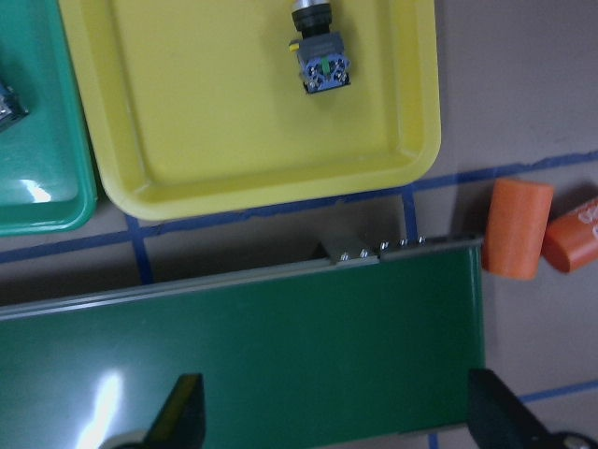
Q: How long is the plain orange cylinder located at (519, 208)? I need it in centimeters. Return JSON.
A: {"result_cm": 7.8}
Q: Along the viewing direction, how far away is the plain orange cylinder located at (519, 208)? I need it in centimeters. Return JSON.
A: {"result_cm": 34.7}
